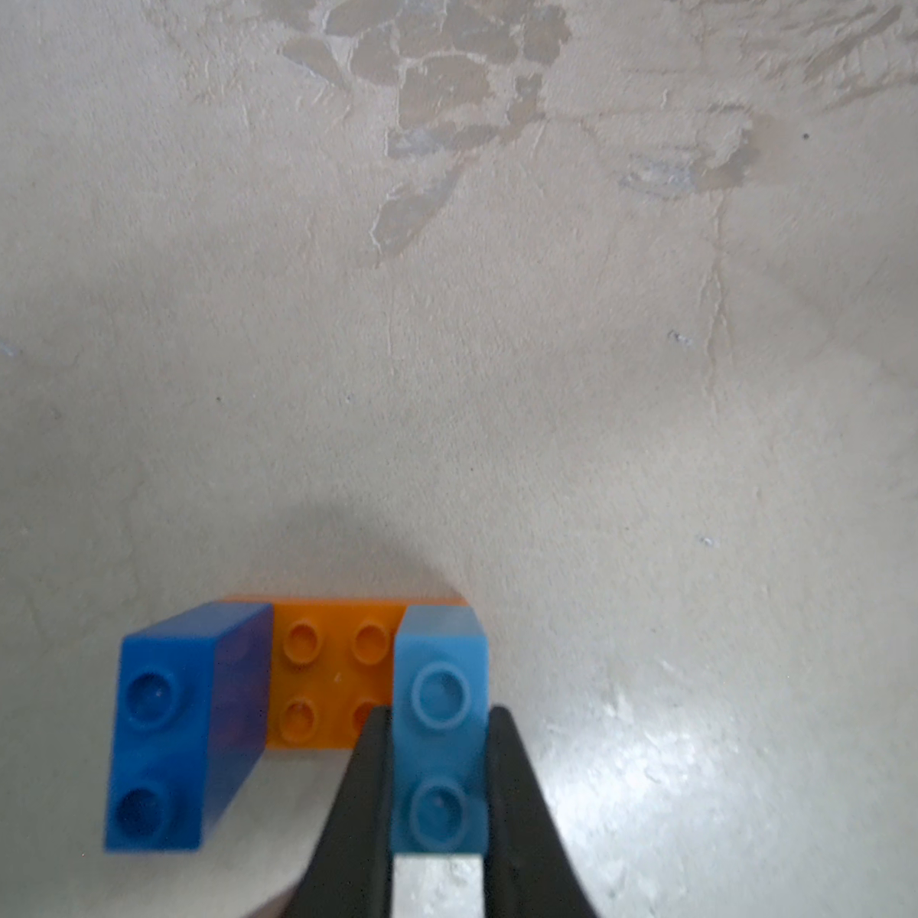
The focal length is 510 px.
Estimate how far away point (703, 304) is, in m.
0.14
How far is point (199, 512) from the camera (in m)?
0.13
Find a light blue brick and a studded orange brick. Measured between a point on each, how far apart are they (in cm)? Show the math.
Light blue brick: at (442, 658), depth ≈ 8.6 cm
Studded orange brick: at (330, 636), depth ≈ 12.0 cm
Difference in the image plane ≈ 2.8 cm
Depth difference = 12.0 - 8.6 = 3.4 cm
Total distance = √(difference in the image plane² + depth difference²) = √(2.8² + 3.4²) = 4.4 cm
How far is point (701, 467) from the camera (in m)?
0.14
